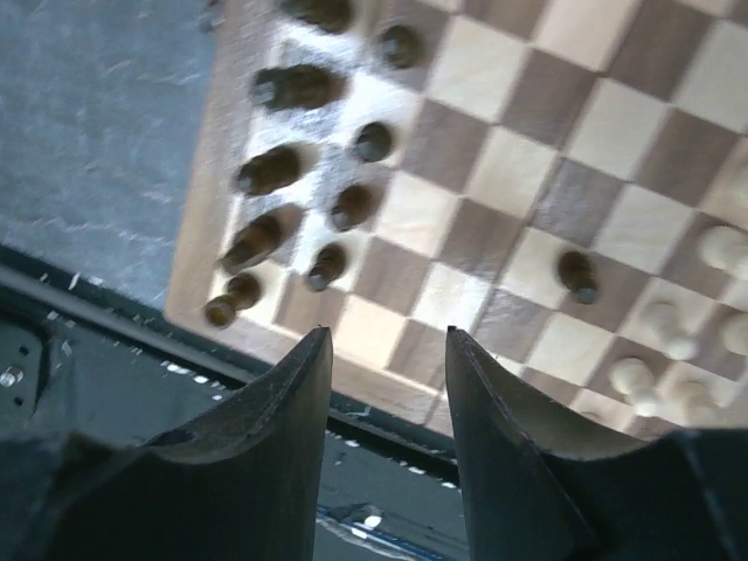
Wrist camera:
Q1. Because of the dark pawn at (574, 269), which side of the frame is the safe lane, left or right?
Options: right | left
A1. left

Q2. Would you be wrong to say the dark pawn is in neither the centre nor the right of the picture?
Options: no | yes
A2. yes

